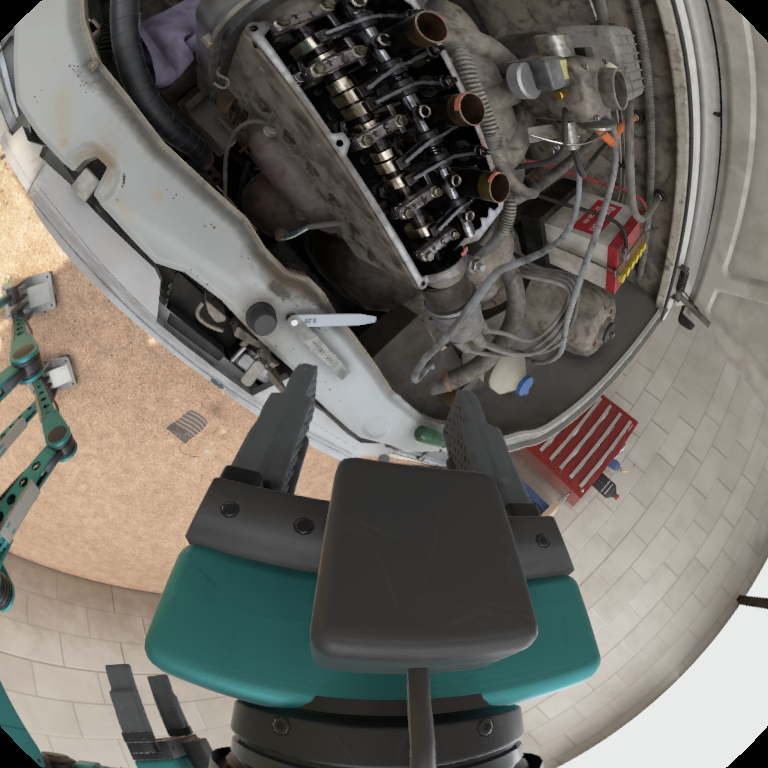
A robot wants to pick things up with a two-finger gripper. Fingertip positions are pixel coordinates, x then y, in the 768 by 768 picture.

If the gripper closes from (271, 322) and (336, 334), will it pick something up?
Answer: No

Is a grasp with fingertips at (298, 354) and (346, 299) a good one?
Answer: Yes

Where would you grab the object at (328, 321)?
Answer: [[311, 372], [342, 297]]

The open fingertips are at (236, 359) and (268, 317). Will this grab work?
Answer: No

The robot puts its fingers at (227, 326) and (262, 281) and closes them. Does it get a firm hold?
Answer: No

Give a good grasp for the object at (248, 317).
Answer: [[238, 328], [283, 304]]

